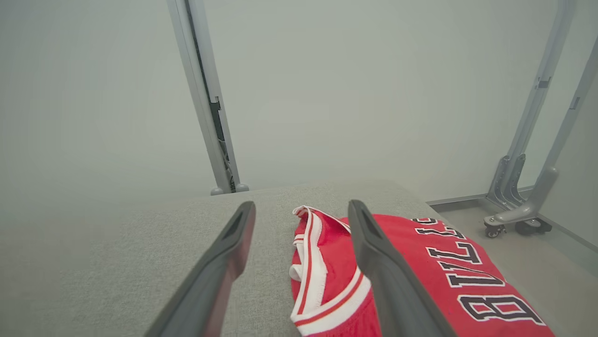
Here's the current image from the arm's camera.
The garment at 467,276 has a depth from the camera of 20.8 cm.
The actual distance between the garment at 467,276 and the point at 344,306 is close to 12.4 cm.
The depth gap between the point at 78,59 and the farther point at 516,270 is 12.2 cm.
